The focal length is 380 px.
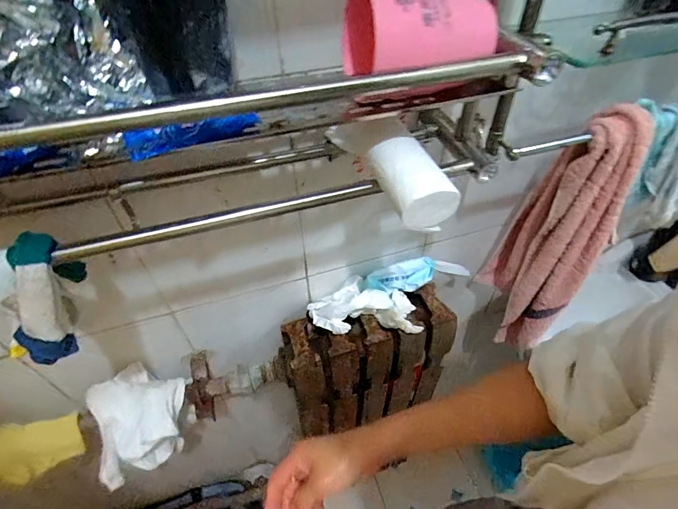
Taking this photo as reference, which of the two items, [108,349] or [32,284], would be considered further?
[108,349]

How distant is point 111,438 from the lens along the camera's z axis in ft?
1.629

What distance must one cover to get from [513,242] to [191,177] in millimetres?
493

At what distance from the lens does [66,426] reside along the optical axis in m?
0.536

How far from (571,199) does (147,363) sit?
65.4 cm

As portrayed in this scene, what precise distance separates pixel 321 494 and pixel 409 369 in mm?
319

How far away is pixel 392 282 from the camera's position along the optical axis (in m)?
0.590

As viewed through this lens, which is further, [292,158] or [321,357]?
[321,357]

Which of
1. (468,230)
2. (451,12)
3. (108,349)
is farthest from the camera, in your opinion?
(468,230)

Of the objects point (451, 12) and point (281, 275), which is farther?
point (281, 275)

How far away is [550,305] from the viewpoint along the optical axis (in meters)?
0.599

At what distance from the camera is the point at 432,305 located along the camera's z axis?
0.607m

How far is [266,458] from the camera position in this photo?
1061 mm

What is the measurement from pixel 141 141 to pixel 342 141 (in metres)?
0.187

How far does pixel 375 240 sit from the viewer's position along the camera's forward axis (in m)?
0.595

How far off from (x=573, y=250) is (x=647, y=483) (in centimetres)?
36.9

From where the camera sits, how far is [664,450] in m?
0.209

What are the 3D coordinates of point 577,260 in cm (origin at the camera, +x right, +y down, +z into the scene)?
(33.9, 0.9, 53.4)

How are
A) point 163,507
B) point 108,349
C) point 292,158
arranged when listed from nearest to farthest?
point 292,158
point 108,349
point 163,507

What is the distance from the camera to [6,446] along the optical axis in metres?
0.507

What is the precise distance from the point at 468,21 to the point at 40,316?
39.1cm

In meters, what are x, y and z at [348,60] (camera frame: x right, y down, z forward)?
(0.008, -0.166, 0.321)

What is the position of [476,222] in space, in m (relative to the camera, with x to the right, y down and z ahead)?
(0.232, -0.054, 0.635)
